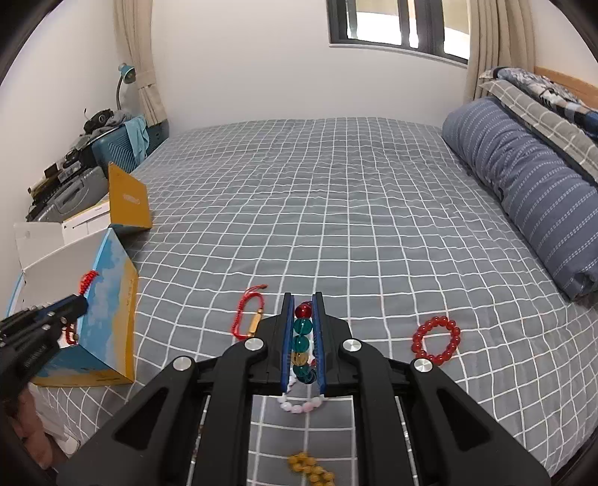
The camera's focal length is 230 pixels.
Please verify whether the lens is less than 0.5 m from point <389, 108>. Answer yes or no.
No.
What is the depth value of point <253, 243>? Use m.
0.423 m.
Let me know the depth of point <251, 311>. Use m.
0.304 m.
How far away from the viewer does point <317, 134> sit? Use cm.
87.7 cm.
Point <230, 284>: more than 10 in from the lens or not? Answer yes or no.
Yes.
